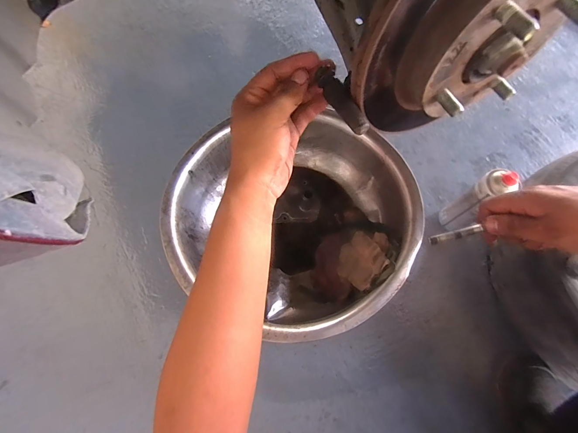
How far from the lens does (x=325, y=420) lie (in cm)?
60.6

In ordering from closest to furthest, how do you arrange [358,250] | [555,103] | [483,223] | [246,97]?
[246,97]
[483,223]
[358,250]
[555,103]

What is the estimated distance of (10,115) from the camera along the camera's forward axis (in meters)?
0.203

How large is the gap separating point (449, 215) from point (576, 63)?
75.3cm

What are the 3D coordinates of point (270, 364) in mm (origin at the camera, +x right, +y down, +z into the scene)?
(-40, 330, 658)

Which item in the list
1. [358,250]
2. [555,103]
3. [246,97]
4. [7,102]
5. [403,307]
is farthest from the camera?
[555,103]

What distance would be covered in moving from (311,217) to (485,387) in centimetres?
52.3

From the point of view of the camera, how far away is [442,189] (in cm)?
77.6

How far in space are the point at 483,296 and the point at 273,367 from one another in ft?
1.644

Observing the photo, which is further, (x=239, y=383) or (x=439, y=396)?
(x=439, y=396)

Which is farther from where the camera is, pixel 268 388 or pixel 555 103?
pixel 555 103

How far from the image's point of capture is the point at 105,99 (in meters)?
0.953

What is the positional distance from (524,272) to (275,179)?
1.816 ft

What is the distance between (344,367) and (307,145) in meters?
0.521

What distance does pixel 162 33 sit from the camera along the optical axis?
1026 mm

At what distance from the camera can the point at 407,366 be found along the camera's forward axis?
652 millimetres

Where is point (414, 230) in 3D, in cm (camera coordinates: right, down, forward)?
(24.3, 2.7, 56.9)

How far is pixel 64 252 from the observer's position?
2.389 ft

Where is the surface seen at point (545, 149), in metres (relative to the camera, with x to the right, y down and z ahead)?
(0.711, -0.186, 0.818)

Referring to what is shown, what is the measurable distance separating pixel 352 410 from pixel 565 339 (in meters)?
0.402

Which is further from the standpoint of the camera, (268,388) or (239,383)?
(268,388)

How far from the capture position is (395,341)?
669 mm

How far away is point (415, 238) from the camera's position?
0.558m
